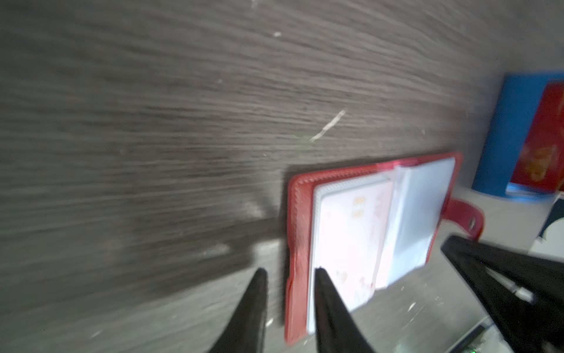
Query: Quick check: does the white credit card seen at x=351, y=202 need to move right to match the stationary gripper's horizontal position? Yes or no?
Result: No
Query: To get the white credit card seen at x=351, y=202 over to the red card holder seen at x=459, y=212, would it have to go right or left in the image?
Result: Right
